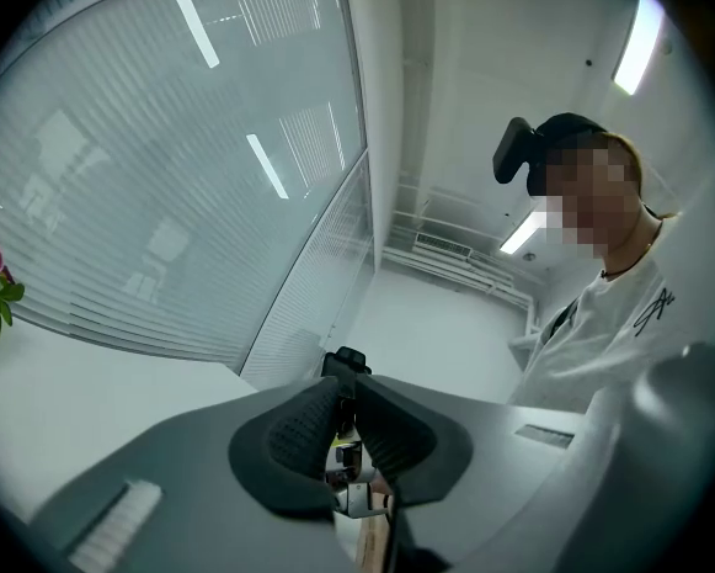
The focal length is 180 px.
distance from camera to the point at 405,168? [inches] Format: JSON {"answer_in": 91.7}
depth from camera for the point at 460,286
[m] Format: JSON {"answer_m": 3.255}
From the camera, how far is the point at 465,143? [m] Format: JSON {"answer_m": 1.618}
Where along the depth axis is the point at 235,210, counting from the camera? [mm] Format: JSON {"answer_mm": 488}
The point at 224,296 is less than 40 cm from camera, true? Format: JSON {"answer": false}
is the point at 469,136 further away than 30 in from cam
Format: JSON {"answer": true}
